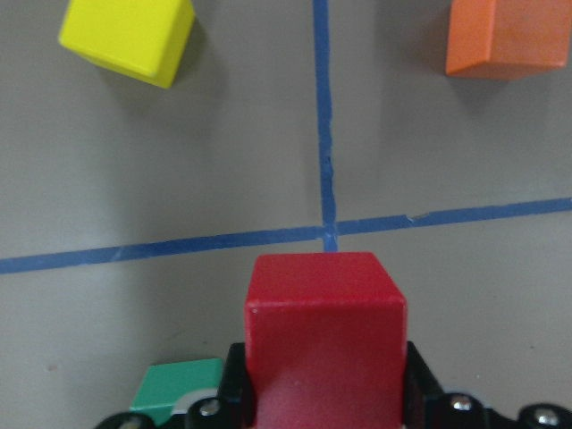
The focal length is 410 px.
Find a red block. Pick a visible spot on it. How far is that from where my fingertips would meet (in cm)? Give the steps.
Where the fingertips would meet: pixel (320, 364), depth ≈ 16.0 cm
Red block: pixel (324, 313), depth ≈ 12.9 cm
Ahead = object depth - fingertip depth = 12.9 - 16.0 = -3.1 cm
Right of the fingertips ≈ -0.1 cm
Down from the fingertips ≈ -2.7 cm
Distance = sqrt(ahead^2 + right^2 + down^2) = sqrt((-3.1)^2 + (-0.1)^2 + (-2.7)^2) = 4.1 cm
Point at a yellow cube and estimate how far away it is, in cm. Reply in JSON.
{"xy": [134, 37], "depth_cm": 20.4}
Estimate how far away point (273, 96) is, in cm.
26.3
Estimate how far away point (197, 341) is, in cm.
28.3
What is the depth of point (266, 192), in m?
0.272
